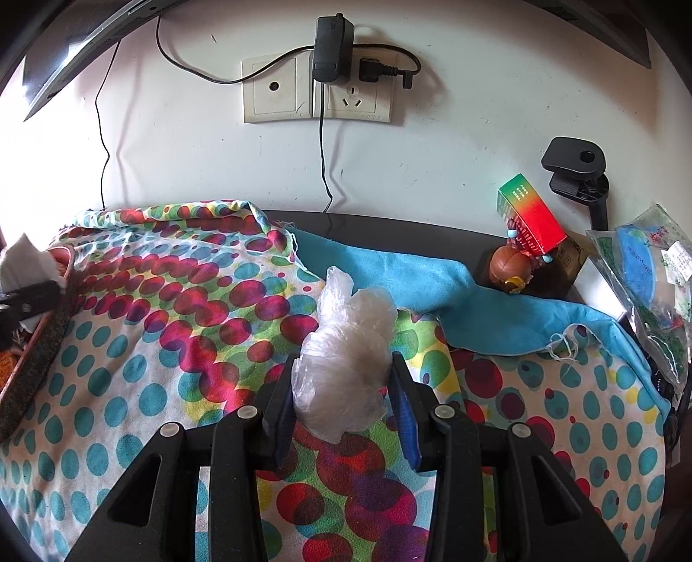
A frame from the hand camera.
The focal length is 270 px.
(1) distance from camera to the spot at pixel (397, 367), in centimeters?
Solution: 10.2 cm.
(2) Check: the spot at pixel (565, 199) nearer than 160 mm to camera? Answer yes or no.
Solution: No.
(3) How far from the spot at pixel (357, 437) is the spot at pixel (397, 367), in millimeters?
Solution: 57 mm.
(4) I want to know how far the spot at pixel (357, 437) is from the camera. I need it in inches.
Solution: 5.1 in.
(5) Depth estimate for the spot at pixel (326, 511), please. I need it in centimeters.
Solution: 9.8 cm.
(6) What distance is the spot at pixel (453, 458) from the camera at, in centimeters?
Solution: 5.5 cm.
